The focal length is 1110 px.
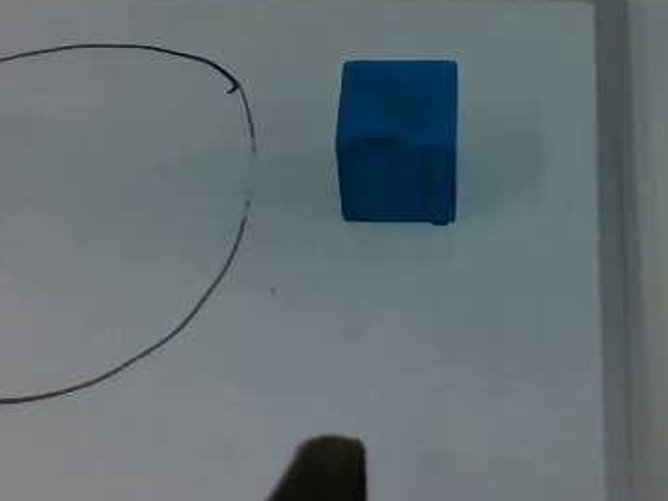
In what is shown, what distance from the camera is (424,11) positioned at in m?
0.573

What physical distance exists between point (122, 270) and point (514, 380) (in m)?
0.173

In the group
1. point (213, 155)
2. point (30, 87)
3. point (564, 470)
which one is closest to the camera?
point (564, 470)

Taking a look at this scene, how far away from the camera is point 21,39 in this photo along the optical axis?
585mm

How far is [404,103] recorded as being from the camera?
17.98 inches

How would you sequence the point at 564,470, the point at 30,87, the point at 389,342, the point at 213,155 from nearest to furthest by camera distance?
the point at 564,470 → the point at 389,342 → the point at 213,155 → the point at 30,87

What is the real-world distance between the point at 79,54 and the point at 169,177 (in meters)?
0.103

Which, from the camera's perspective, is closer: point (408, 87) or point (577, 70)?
point (408, 87)

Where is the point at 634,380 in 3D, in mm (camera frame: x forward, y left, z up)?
(424, -115, -50)

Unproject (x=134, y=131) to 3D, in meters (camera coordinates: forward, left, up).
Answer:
(0.536, 0.094, 0.057)

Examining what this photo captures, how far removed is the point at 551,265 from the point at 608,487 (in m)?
0.102

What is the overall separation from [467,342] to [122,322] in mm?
141

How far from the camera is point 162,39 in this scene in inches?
22.67

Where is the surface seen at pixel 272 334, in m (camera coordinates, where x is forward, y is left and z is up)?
(0.454, 0.025, -0.034)

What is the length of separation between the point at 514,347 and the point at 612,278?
54 millimetres

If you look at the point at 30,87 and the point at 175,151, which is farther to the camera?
the point at 30,87

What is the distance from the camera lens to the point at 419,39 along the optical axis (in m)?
0.559

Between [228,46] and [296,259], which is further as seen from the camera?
[228,46]

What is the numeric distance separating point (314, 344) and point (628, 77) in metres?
0.209

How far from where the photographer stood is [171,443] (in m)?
0.428

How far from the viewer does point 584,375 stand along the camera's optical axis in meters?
0.427

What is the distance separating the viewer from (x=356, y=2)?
582mm

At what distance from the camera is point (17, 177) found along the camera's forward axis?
0.523 metres
